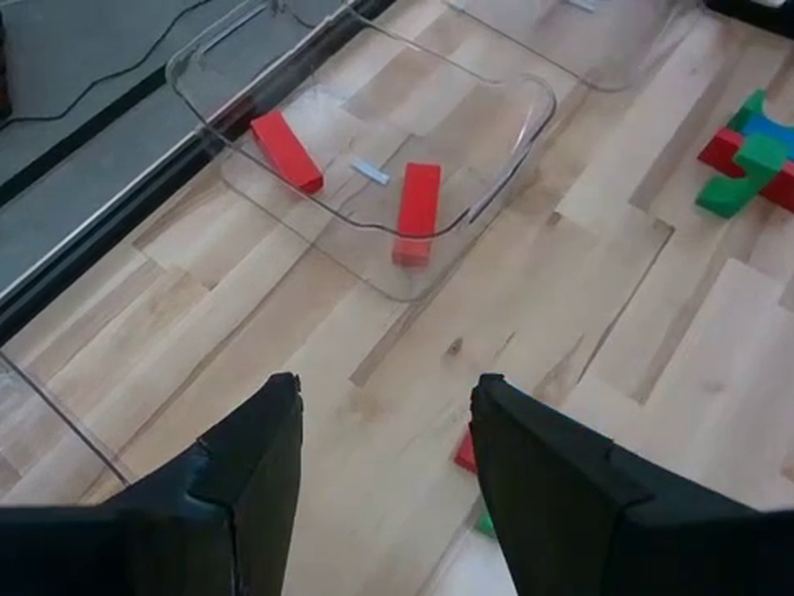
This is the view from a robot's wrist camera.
end effector to the red block at 288,158 axial (cm) = 37.9
side shift to align with the green block at 725,196 (cm; positive means right) = +29.9
lateral move to align with the red block at 288,158 (cm; count right as positive) = -5.5
end effector to the green block at 725,196 axial (cm) = 33.5
the red block at 288,158 vertical displacement from end effector boresight, wrist camera (cm; positive means down) = -1.5
